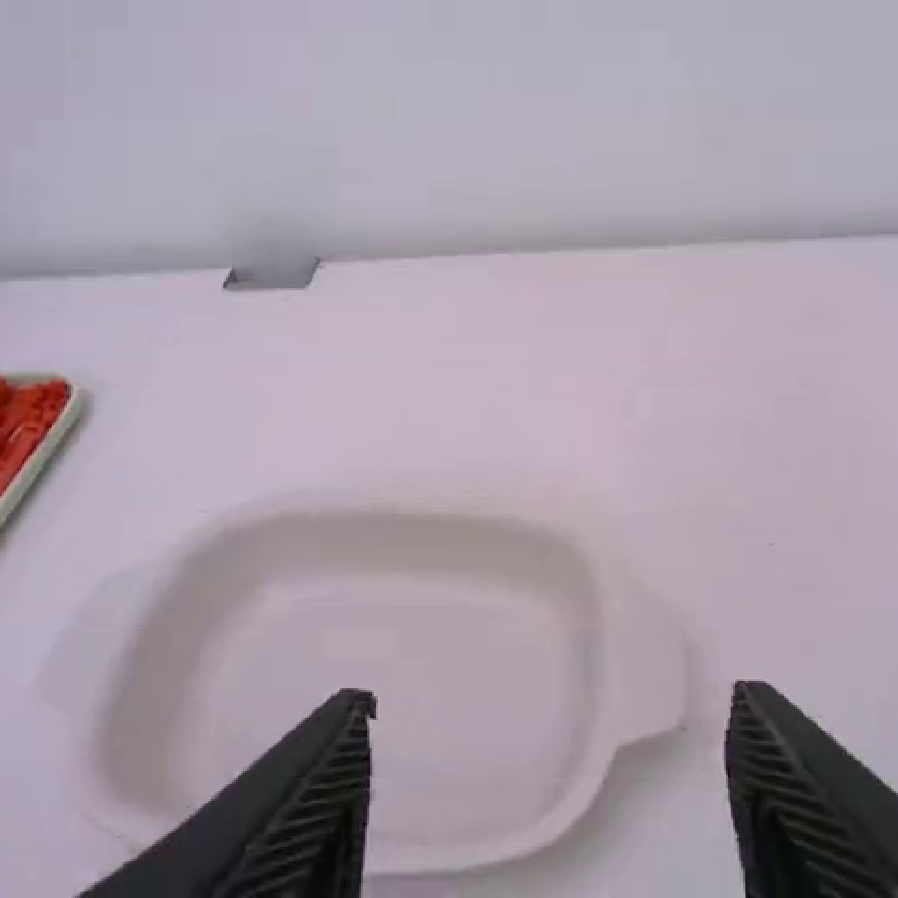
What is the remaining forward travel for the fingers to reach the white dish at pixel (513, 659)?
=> 16.7 cm
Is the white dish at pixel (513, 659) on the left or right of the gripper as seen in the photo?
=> left
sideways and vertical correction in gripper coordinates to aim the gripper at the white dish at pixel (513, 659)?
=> 1.7 cm to the left, 13.5 cm down
